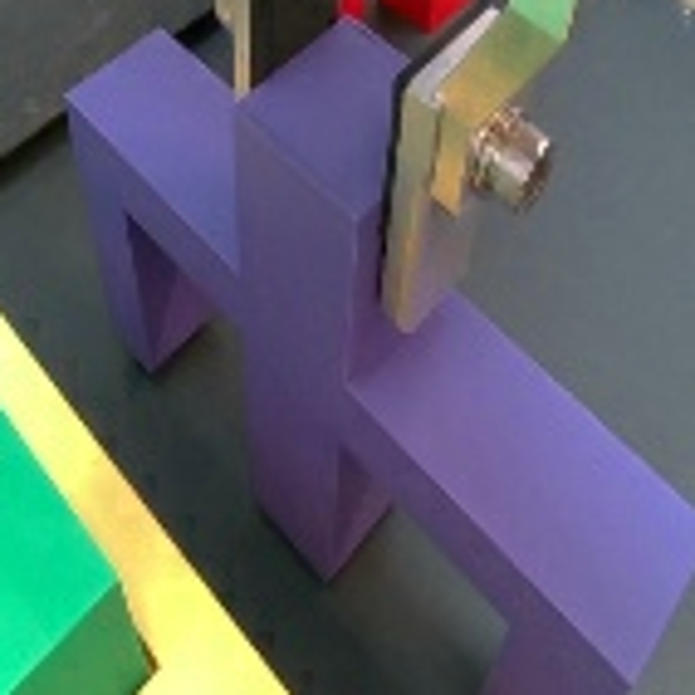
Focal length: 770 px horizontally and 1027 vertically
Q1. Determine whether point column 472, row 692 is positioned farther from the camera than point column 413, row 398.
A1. yes

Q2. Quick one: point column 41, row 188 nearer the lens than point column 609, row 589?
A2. no

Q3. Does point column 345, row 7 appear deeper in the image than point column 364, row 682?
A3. yes

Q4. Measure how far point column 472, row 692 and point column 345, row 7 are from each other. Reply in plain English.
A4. The actual distance between point column 472, row 692 and point column 345, row 7 is close to 7.2 in.

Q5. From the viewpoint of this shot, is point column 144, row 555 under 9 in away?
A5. yes

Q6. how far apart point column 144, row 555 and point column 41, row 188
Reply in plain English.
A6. The estimated distance from point column 41, row 188 to point column 144, row 555 is 6.6 in.

